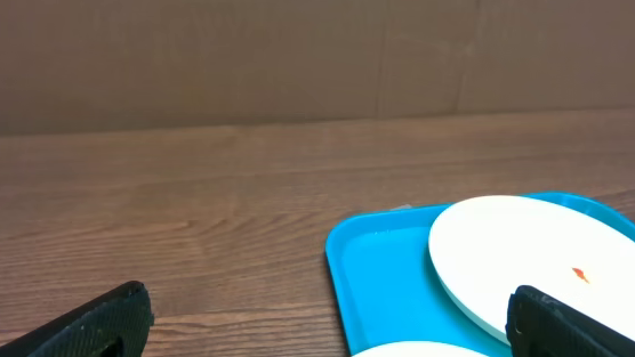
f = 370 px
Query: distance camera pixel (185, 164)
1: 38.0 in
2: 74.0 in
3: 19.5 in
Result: 3
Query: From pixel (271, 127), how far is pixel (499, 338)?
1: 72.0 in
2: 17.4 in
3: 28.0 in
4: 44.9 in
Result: 2
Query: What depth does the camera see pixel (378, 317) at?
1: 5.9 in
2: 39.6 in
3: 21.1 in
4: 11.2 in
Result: 4
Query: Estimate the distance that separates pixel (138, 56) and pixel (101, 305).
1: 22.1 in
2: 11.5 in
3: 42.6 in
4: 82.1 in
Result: 1
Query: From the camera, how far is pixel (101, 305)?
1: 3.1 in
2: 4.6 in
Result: 1
